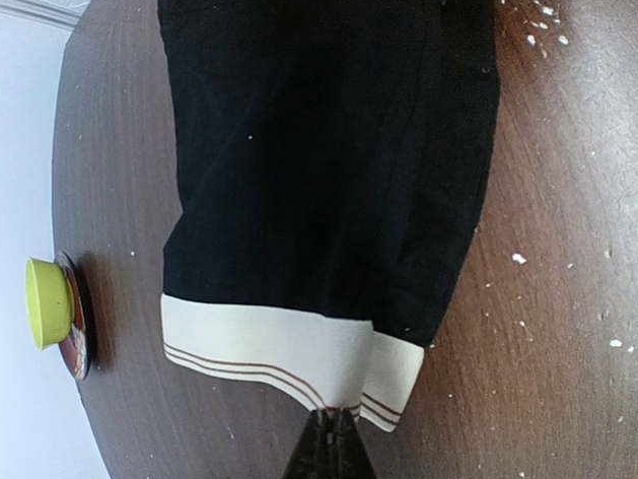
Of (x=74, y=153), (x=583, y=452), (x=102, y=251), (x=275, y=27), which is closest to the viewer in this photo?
(x=583, y=452)

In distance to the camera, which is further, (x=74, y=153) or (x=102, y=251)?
(x=74, y=153)

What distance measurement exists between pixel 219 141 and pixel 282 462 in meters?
0.184

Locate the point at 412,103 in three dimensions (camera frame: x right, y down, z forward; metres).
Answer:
(0.036, -0.053, 0.122)

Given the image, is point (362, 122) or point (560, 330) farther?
point (362, 122)

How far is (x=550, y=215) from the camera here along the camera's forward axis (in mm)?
101

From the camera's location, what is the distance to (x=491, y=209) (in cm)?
11.3

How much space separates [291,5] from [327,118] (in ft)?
0.243

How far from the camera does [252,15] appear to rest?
0.527 ft

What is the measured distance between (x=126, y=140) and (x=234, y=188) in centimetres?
18.4

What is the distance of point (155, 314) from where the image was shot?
0.233 meters

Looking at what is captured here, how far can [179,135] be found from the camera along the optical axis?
194mm

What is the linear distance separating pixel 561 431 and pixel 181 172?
0.759ft

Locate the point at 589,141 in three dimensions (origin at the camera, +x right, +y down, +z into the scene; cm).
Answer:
(9.6, -3.6, 9.2)

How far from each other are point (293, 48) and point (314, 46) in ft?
0.040

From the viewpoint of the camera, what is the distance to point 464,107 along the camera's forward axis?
11.4 cm

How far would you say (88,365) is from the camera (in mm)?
299

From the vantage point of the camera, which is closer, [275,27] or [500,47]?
[500,47]

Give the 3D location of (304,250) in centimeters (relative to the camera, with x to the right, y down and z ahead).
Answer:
(-0.6, 0.5, 14.5)

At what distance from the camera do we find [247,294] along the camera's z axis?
0.498ft

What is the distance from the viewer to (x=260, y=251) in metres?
0.151

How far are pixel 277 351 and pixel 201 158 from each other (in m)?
0.112

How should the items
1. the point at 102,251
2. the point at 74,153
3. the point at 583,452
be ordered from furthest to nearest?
the point at 74,153, the point at 102,251, the point at 583,452
